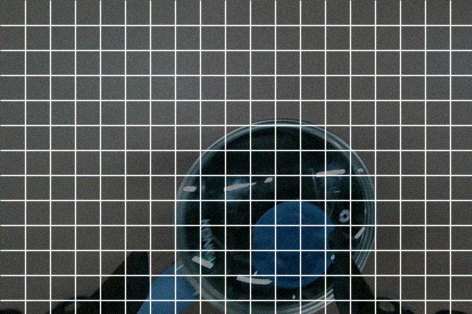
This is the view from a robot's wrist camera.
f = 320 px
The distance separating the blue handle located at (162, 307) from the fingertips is 0.137 m.
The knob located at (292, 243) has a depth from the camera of 0.209 m.
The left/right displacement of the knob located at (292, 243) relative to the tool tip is 0.030 m right.
